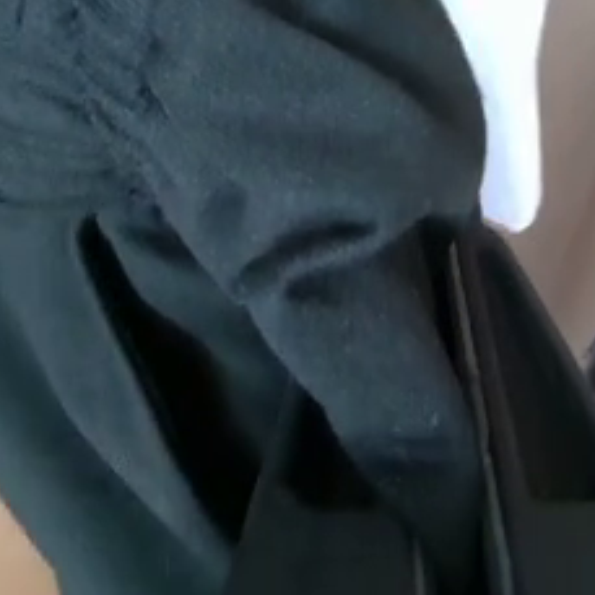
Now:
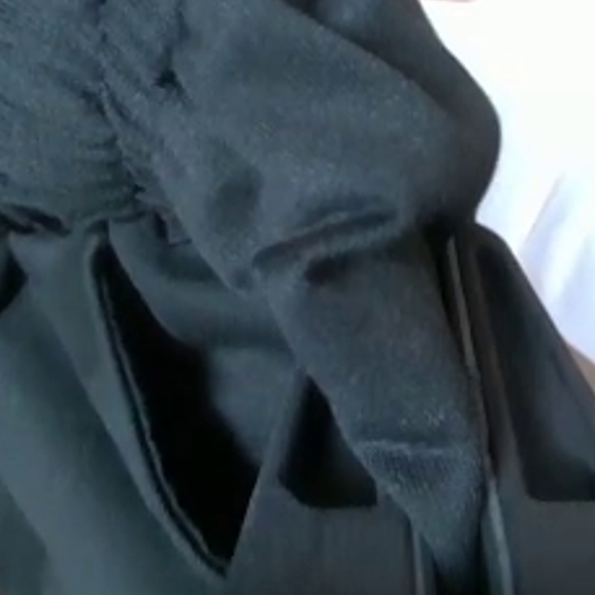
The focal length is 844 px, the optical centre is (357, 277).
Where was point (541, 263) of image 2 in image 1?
hidden
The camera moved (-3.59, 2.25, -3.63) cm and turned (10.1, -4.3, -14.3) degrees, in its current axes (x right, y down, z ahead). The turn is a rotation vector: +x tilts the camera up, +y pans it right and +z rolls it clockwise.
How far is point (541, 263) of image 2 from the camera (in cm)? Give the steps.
In image 1: hidden, so can't triangulate
Depth ≈ 64.9 cm
